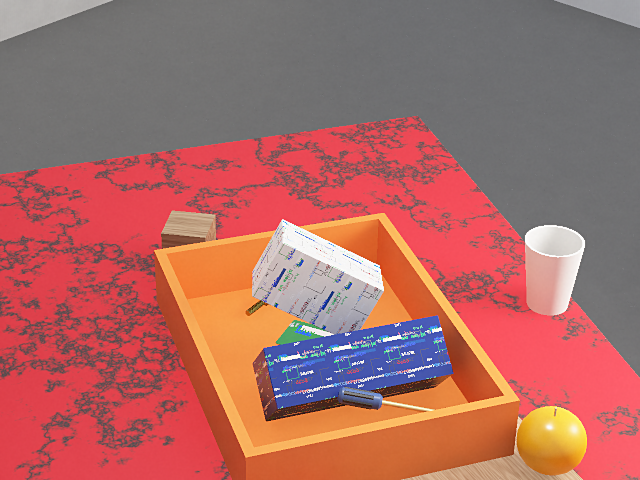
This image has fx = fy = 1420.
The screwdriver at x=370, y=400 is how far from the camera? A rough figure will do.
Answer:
1.5m
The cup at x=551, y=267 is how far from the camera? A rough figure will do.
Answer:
1.7m
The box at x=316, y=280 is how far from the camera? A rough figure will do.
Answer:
1.6m
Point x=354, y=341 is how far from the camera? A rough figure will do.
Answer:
1.5m
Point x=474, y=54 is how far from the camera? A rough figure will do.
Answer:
4.5m
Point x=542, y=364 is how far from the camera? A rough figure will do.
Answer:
1.7m
